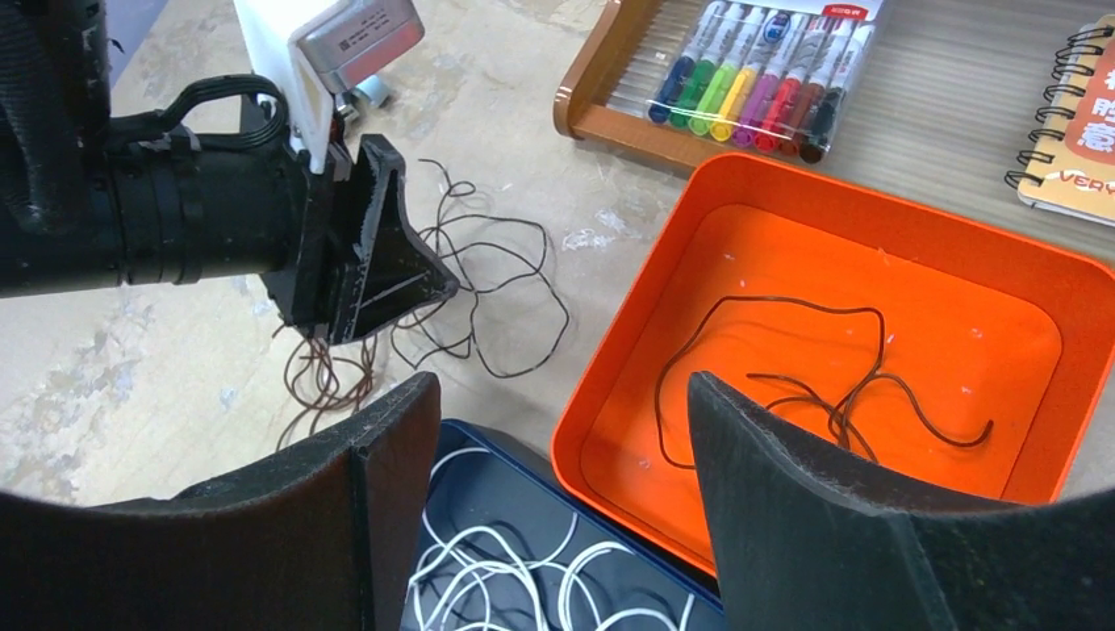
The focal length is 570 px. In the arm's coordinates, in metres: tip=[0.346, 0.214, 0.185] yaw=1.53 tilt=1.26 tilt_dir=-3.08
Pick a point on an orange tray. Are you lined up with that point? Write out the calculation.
Orange tray: pixel (997, 303)
Where the gripper would land if lowered vertically: (663, 459)
Offset right in the picture ≈ 0.168 m
Offset up in the picture ≈ 0.068 m
Picture right, in the arm's axes = (cos(yaw), sin(yaw)) = (cos(1.53), sin(1.53)) = (0.041, 0.999)
Picture up, in the arm's axes = (-sin(yaw), cos(yaw)) = (-0.999, 0.041)
Move = offset right · picture right + offset up · picture up = 0.168 · (0.041, 0.999) + 0.068 · (-0.999, 0.041) = (-0.061, 0.171) m
Goal = tip + move = (0.346, 0.214) + (-0.061, 0.171) = (0.285, 0.385) m
Length of the move = √((-0.061)² + 0.171²) = 0.182 m
Lined up (within 0.02 m)? 0.182 ≥ 0.02, so no
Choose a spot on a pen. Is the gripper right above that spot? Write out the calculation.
Pen: pixel (679, 75)
Where the gripper would land if lowered vertically: (663, 459)
Offset right in the picture ≈ 0.027 m
Offset up in the picture ≈ 0.210 m
Picture right, in the arm's axes = (cos(yaw), sin(yaw)) = (cos(1.53), sin(1.53)) = (0.041, 0.999)
Picture up, in the arm's axes = (-sin(yaw), cos(yaw)) = (-0.999, 0.041)
Move = offset right · picture right + offset up · picture up = 0.027 · (0.041, 0.999) + 0.210 · (-0.999, 0.041) = (-0.209, 0.036) m
Goal = tip + move = (0.346, 0.214) + (-0.209, 0.036) = (0.137, 0.250) m
Length of the move = √((-0.209)² + 0.036²) = 0.212 m
Lined up (within 0.02 m)? 0.212 ≥ 0.02, so no
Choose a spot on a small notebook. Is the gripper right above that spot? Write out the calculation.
Small notebook: pixel (1067, 180)
Where the gripper would land if lowered vertically: (663, 459)
Offset right in the picture ≈ 0.196 m
Offset up in the picture ≈ 0.113 m
Picture right, in the arm's axes = (cos(yaw), sin(yaw)) = (cos(1.53), sin(1.53)) = (0.041, 0.999)
Picture up, in the arm's axes = (-sin(yaw), cos(yaw)) = (-0.999, 0.041)
Move = offset right · picture right + offset up · picture up = 0.196 · (0.041, 0.999) + 0.113 · (-0.999, 0.041) = (-0.105, 0.200) m
Goal = tip + move = (0.346, 0.214) + (-0.105, 0.200) = (0.241, 0.414) m
Length of the move = √((-0.105)² + 0.200²) = 0.226 m
Lined up (within 0.02 m)? 0.226 ≥ 0.02, so no
